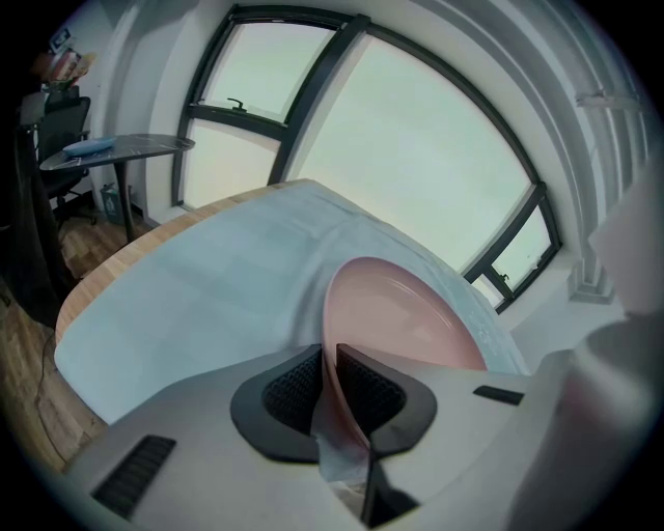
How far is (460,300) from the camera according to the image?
15.88 inches

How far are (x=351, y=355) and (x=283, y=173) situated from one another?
0.998 metres

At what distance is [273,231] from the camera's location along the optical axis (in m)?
0.200

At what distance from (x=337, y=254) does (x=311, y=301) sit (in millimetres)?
108

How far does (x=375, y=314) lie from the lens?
16.3 cm

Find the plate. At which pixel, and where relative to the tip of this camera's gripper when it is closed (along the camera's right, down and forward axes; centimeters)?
(399, 312), offset (7.9, 0.5, 7.5)

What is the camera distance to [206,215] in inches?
6.26

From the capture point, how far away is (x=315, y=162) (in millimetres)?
841

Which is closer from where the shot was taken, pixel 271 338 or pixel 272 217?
pixel 271 338

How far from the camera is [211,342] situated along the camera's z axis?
7.9 centimetres

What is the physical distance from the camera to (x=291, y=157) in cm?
78.0

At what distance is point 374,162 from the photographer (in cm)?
80.1

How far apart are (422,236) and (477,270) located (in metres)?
0.587

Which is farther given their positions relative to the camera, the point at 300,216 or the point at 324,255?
the point at 300,216

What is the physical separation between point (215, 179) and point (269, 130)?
0.545m

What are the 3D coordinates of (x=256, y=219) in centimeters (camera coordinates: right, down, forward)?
(-10.5, -6.7, 20.3)

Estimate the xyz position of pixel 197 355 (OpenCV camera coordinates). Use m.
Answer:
(-0.081, 0.054, 0.070)

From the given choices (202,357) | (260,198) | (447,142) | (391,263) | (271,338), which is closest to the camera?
(202,357)
